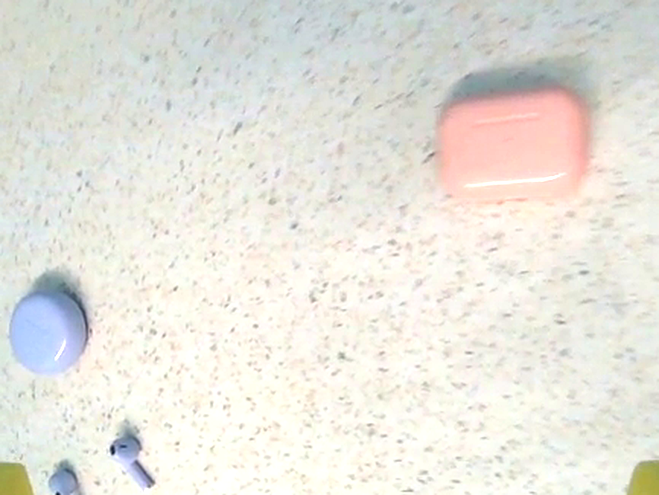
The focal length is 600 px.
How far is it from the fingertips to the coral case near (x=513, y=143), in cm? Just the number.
18.2
